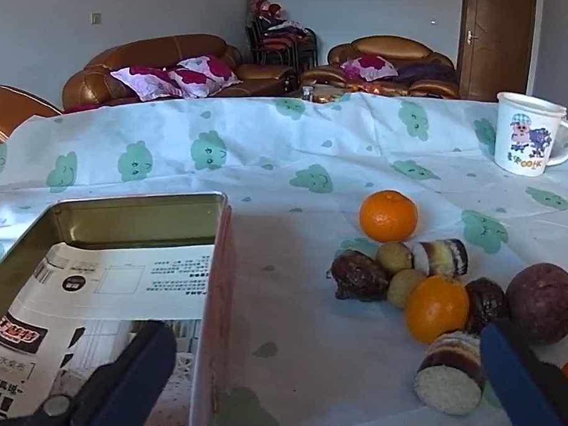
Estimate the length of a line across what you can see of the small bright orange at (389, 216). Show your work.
Physical size ≈ 4.7 cm
Edges: (359, 216), (418, 216)
Size in the image = 418 - 359 = 59 px
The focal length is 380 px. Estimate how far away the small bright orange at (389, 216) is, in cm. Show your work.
Depth = focal length * physical size / size in the image = 380 * 4.7 / 59 = 30.3 cm
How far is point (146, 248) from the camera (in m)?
0.280
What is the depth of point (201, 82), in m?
2.711
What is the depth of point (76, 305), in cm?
21.3
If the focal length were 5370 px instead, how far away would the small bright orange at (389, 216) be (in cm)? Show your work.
Depth = focal length * physical size / size in the image = 5370 * 4.7 / 59 = 427.8 cm
